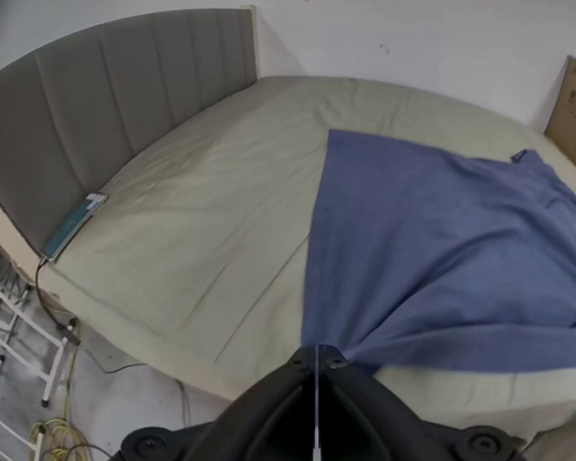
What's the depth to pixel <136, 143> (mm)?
It's about 506 millimetres away.
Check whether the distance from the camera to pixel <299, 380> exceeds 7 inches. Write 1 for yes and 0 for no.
0
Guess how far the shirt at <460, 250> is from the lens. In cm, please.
The depth is 23.4 centimetres.
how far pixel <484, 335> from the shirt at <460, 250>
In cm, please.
roughly 10.9 centimetres
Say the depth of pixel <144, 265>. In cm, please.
26.4 centimetres.
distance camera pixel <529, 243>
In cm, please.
22.2 centimetres from the camera.
